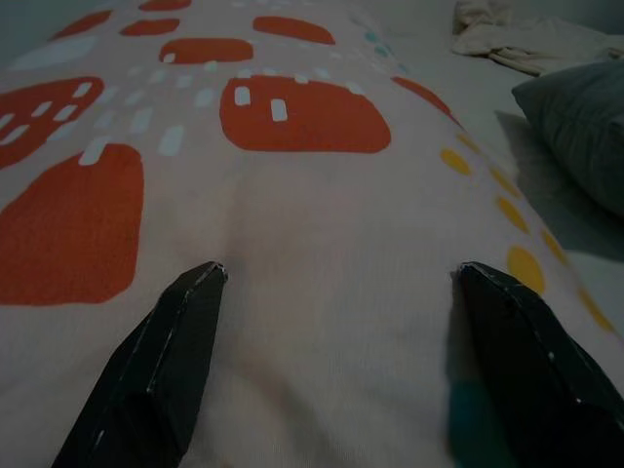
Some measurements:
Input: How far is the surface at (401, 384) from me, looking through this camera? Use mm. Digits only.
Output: 93
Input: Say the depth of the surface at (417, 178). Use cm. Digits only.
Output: 13.9
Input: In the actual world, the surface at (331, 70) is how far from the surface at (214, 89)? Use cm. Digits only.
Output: 6.4
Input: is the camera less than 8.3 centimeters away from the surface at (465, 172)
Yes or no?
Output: no
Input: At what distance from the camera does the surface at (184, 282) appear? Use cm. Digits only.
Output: 8.9
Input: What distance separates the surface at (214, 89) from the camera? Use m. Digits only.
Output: 0.178
